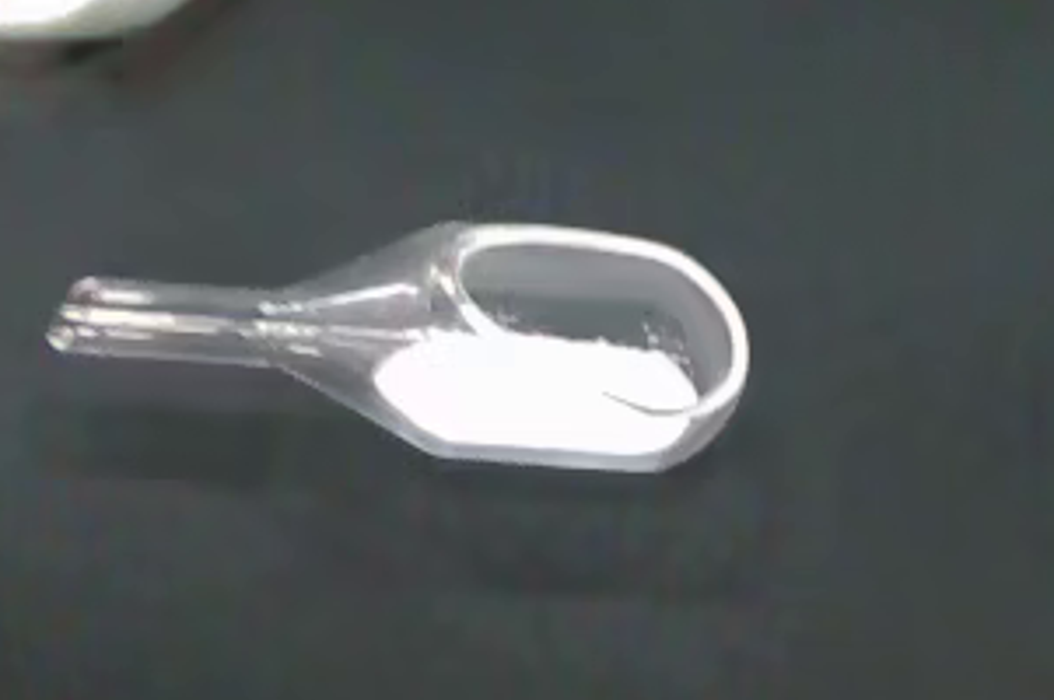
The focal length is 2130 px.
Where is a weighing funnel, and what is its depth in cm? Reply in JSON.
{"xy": [498, 365], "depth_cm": 33.4}
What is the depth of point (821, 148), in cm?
36.0
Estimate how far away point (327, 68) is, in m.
0.370
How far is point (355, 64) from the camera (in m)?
0.370
